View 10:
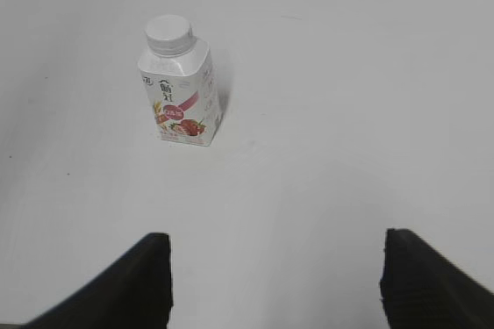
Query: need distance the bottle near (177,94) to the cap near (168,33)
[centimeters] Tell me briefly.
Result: The cap near (168,33) lies at a distance from the bottle near (177,94) of about 5 cm.
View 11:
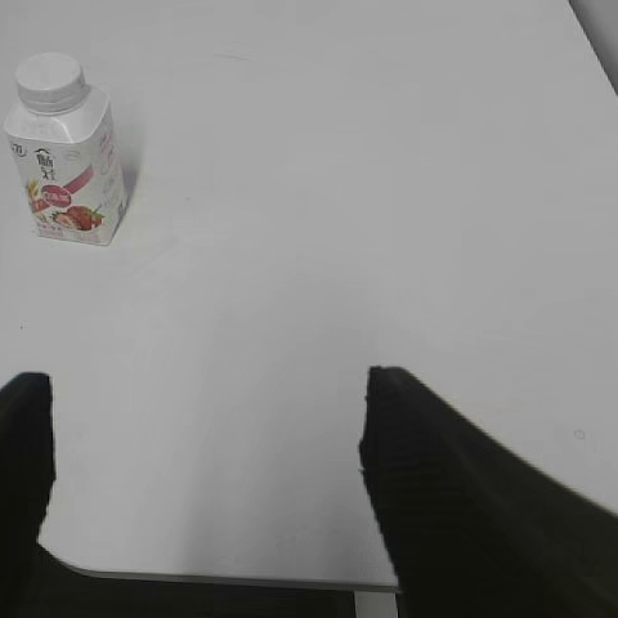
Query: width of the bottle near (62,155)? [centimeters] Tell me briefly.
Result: A grasp on the bottle near (62,155) requires a jaw opening of about 6 cm.
